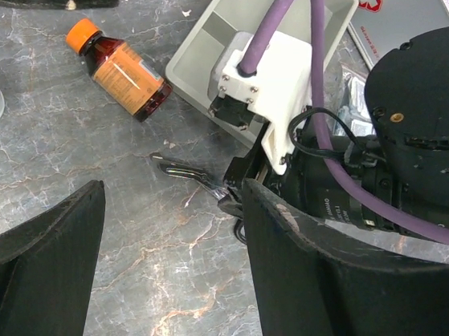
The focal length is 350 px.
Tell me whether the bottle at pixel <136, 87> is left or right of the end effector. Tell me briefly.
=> Left, no doubt.
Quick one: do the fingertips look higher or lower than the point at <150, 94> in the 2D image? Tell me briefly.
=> In the 2D image, the fingertips appear lower than the point at <150, 94>.
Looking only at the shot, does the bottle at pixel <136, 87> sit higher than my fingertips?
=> Yes.
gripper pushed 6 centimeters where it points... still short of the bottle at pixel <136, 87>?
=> Yes
